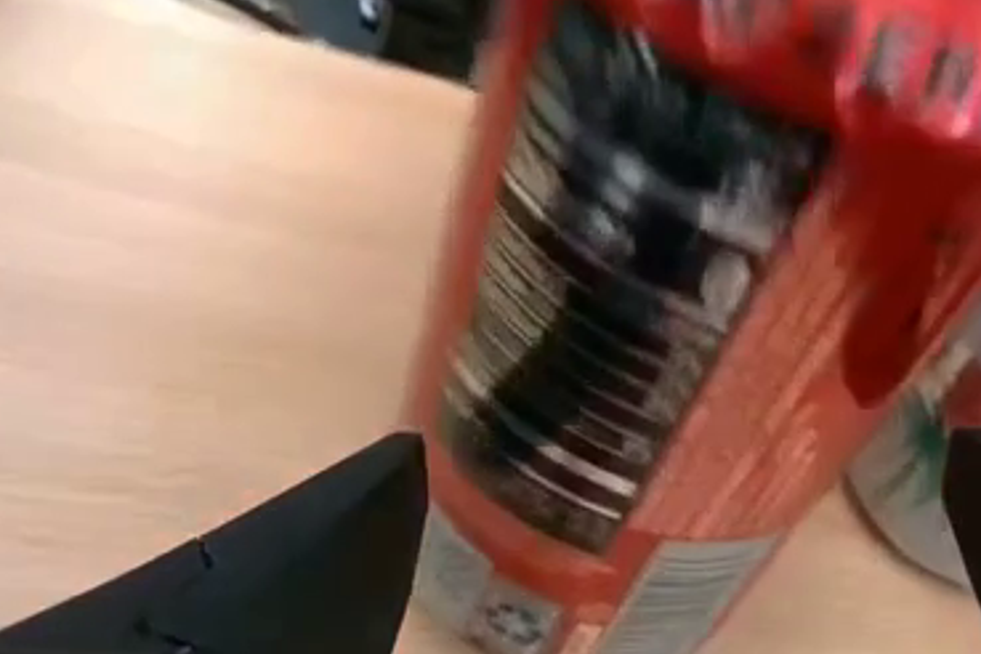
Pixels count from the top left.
The tool-frame vertical offset from the gripper line to the red can located at 796,99 comes out to 2 inches up.
